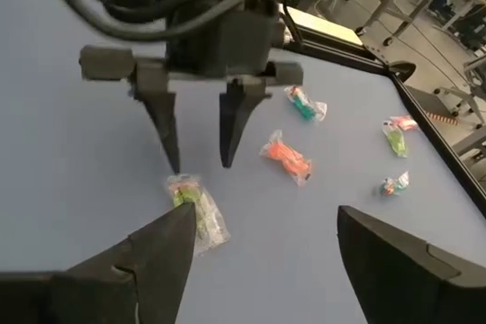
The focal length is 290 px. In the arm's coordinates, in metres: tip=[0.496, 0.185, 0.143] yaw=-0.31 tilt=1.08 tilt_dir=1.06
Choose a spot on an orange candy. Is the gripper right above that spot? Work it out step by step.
Orange candy: at (286, 159)
Where the gripper would land: (187, 306)
Error right in the image ~ 0.095 m
Error up in the image ~ 0.164 m
Image right, in the arm's axes = (cos(yaw), sin(yaw)) = (cos(-0.31), sin(-0.31)) = (0.952, -0.305)
Image up, in the arm's axes = (-sin(yaw), cos(yaw)) = (0.305, 0.952)
Move = error right * image right + error up * image up = 0.095 * (0.952, -0.305) + 0.164 * (0.305, 0.952) = (0.140, 0.127) m
New position = tip + move = (0.496, 0.185) + (0.140, 0.127) = (0.636, 0.312) m
Distance to move = sqrt(0.140**2 + 0.127**2) = 0.189 m
Lined up (within 0.02 m)? 0.189 >= 0.02, so no
